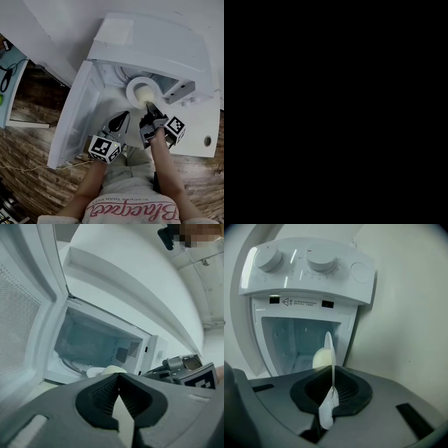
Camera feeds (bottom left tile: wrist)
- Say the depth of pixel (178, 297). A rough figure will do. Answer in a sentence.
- Pixel (178, 297) sits about 855 mm away.
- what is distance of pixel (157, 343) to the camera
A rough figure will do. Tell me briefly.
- Roughly 269 mm from the viewpoint.
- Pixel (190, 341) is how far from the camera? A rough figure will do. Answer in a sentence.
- That's 1202 mm.
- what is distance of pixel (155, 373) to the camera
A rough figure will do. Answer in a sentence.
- It's 143 mm away.
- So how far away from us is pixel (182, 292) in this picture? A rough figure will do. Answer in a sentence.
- Its depth is about 971 mm.
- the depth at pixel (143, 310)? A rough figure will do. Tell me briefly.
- 738 mm or so.
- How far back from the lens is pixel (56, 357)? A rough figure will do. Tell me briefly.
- Roughly 245 mm.
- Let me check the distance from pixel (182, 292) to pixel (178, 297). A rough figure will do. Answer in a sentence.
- I'd say 372 mm.
